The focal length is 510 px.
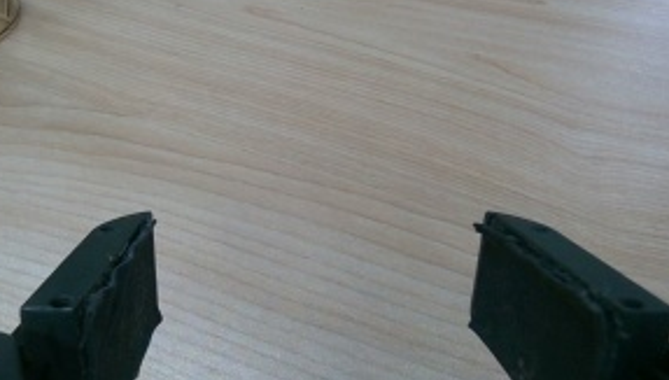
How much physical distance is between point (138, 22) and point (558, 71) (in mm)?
202

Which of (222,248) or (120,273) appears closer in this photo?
(120,273)

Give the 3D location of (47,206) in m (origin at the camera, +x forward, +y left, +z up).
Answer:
(0.178, 0.107, -0.006)

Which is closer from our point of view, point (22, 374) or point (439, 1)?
point (22, 374)

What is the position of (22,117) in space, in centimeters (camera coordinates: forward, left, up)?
(20.6, 13.5, 3.2)

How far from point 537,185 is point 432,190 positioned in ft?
0.127

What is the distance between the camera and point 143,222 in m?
0.097

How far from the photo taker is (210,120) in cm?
21.0

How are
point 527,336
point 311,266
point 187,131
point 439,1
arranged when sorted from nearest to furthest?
point 527,336 → point 311,266 → point 187,131 → point 439,1

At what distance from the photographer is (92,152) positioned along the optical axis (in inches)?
7.69

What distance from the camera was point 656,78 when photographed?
241 mm

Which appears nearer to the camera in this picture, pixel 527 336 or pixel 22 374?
pixel 22 374

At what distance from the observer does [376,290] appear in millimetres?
165

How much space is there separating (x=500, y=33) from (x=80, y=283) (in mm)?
236

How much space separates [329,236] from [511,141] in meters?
0.087

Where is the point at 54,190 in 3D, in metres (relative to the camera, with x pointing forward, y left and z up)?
(0.182, 0.107, 0.000)

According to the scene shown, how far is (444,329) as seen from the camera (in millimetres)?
159

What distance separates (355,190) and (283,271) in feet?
0.143

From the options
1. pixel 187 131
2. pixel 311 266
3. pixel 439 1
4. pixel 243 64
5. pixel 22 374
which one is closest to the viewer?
pixel 22 374

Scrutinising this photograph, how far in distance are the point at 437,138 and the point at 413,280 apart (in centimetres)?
6.7

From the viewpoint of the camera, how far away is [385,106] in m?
0.221

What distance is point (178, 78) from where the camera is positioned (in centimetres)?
22.6

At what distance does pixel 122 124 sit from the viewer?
0.206 metres
